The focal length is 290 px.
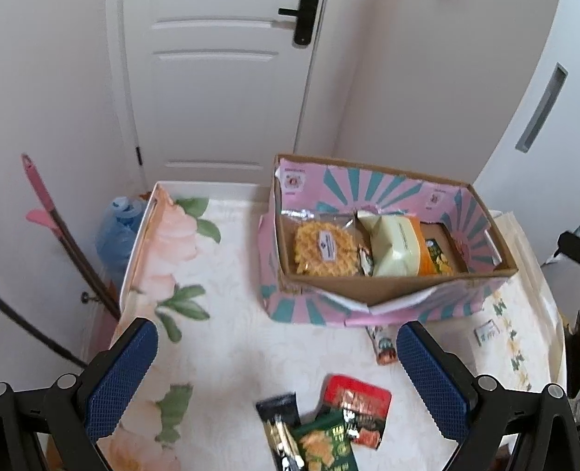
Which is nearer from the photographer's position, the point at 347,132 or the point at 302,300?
the point at 302,300

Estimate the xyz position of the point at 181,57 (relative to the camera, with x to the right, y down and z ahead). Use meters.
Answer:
(-0.411, -0.691, 0.888)

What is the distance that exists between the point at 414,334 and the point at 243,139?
4.123 ft

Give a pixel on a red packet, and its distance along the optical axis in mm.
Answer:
(360, 409), 242 mm

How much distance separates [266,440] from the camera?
0.22 metres

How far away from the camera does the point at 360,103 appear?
100.3 cm

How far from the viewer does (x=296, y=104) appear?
1.11 metres

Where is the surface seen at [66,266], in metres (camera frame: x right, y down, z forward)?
(-0.725, 0.100, 0.718)

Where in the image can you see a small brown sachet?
[384,344]

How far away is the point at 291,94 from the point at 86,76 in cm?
81.0

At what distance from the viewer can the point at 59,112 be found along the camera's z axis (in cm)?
59.6

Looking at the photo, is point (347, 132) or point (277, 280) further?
point (347, 132)

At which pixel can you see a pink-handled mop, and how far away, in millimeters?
(47, 208), 350 millimeters

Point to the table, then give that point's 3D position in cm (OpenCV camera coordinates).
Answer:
[209, 328], at (-8.8, 10.2, 29.3)

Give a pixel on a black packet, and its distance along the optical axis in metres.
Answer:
(283, 435), 0.222 metres

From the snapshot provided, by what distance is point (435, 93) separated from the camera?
550 mm

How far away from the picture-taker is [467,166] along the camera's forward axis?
0.47 meters

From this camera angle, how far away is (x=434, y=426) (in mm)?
245

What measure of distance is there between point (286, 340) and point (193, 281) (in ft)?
0.43

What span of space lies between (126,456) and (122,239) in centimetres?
71.3

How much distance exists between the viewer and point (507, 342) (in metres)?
0.33

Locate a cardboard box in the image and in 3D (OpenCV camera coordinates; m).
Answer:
(390,289), at (0.096, 0.051, 0.257)

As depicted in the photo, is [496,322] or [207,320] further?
[496,322]
